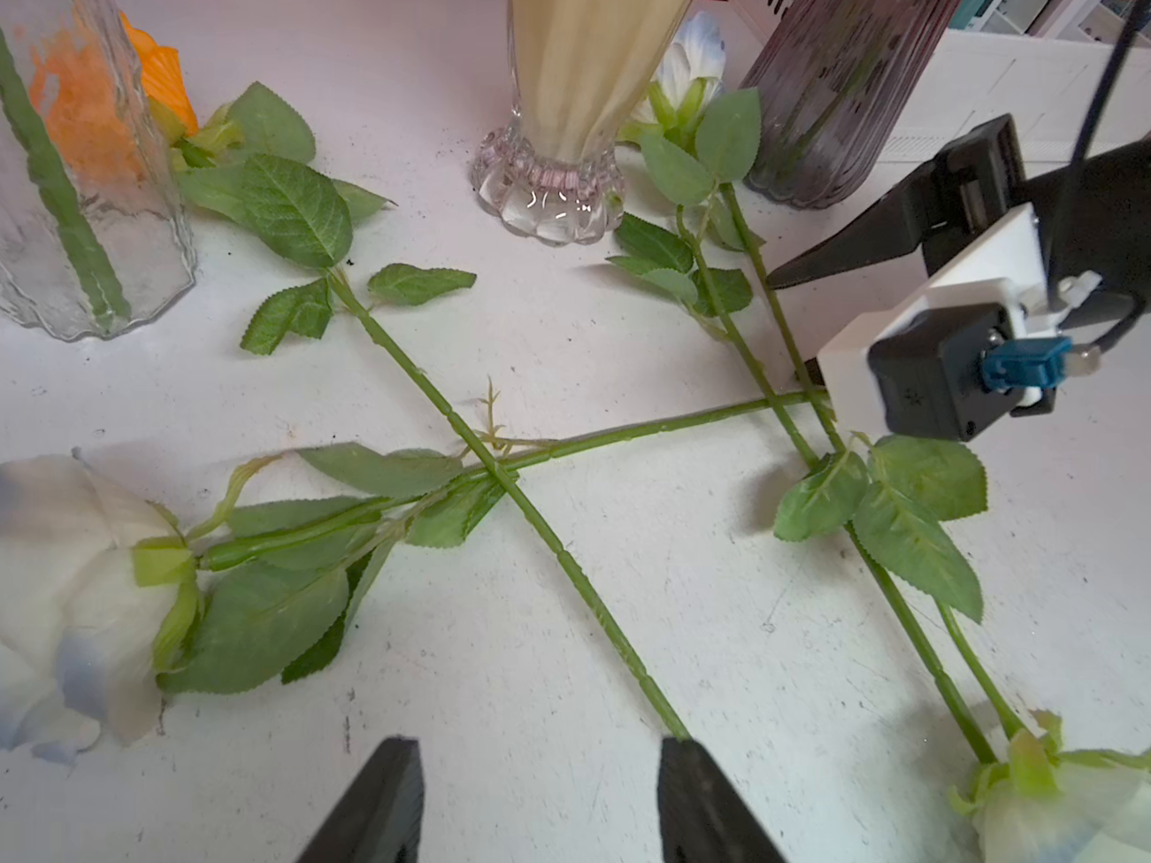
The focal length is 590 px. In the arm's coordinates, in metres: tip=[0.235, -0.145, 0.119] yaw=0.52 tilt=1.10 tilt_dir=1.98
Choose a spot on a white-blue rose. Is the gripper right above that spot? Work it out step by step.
White-blue rose: pixel (46, 610)
Going straight down, the gripper lands at: (459, 826)
Offset right in the image ≈ -0.106 m
Offset up in the image ≈ 0.036 m
Image right, in the arm's axes = (cos(yaw), sin(yaw)) = (cos(0.52), sin(0.52)) = (0.868, 0.497)
Image up, in the arm's axes = (-sin(yaw), cos(yaw)) = (-0.497, 0.868)
Move = offset right × image right + offset up × image up = -0.106 × (0.868, 0.497) + 0.036 × (-0.497, 0.868) = (-0.110, -0.021) m
Target = tip + move = (0.235, -0.145) + (-0.110, -0.021) = (0.125, -0.166) m
Length of the move = √((-0.110)² + (-0.021)²) = 0.112 m
Lined up (within 0.02 m)? 0.112 ≥ 0.02, so no
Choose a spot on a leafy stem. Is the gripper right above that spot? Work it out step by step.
Leafy stem: pixel (334, 278)
Going straight down, the gripper lands at: (459, 826)
Offset right in the image ≈ -0.072 m
Offset up in the image ≈ 0.198 m
Image right, in the arm's axes = (cos(yaw), sin(yaw)) = (cos(0.52), sin(0.52)) = (0.868, 0.497)
Image up, in the arm's axes = (-sin(yaw), cos(yaw)) = (-0.497, 0.868)
Move = offset right × image right + offset up × image up = -0.072 × (0.868, 0.497) + 0.198 × (-0.497, 0.868) = (-0.161, 0.136) m
Target = tip + move = (0.235, -0.145) + (-0.161, 0.136) = (0.074, -0.009) m
Length of the move = √((-0.161)² + 0.136²) = 0.211 m
Lined up (within 0.02 m)? 0.211 ≥ 0.02, so no
